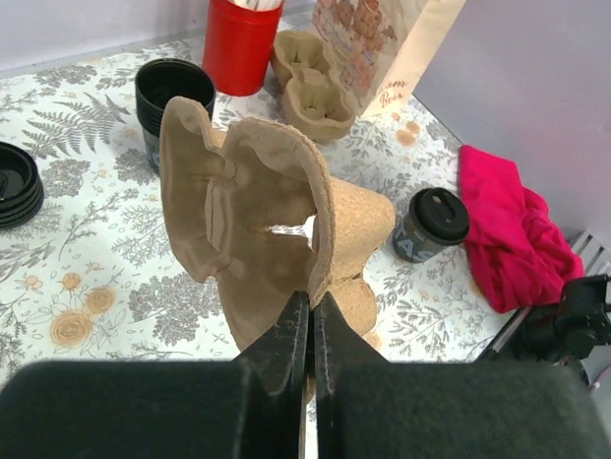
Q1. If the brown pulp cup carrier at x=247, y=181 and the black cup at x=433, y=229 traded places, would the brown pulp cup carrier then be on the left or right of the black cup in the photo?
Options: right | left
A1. right

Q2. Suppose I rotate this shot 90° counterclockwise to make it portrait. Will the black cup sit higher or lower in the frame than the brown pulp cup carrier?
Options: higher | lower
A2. higher

